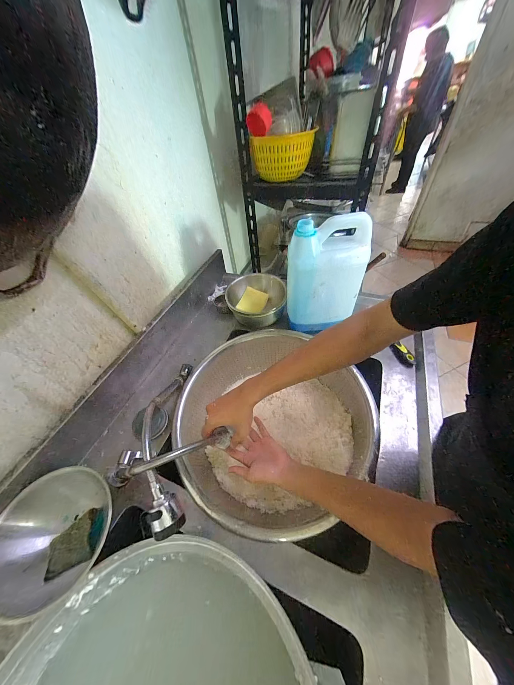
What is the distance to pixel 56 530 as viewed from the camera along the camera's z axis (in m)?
0.42

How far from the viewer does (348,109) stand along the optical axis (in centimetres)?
65.9

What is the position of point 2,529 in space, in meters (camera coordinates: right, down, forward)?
(-0.405, 0.297, 0.365)

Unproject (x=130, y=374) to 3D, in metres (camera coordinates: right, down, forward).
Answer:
(-0.346, 0.088, 0.625)

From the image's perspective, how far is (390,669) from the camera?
29.9 cm

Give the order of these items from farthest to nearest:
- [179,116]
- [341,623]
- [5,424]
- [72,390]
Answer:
[179,116]
[72,390]
[5,424]
[341,623]

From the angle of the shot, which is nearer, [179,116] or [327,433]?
[327,433]

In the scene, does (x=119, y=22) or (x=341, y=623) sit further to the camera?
(x=119, y=22)

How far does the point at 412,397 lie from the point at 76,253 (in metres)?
0.79

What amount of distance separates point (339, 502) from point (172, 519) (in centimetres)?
25.7

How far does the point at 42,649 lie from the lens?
346 millimetres

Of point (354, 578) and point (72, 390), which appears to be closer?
point (354, 578)

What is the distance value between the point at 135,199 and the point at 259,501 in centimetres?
75.1

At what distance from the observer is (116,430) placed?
0.56m

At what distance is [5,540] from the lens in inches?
14.34

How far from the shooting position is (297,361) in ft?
1.28

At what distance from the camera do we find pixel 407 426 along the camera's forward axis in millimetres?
502

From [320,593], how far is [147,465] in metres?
0.33

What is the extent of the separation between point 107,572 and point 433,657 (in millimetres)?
499

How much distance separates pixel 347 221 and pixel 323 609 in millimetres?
697

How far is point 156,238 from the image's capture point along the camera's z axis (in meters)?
0.63

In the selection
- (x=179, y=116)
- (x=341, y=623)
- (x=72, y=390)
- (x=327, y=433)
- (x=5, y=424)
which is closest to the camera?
(x=341, y=623)

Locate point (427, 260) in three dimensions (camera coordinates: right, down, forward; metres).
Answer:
(1.678, -0.807, 2.265)
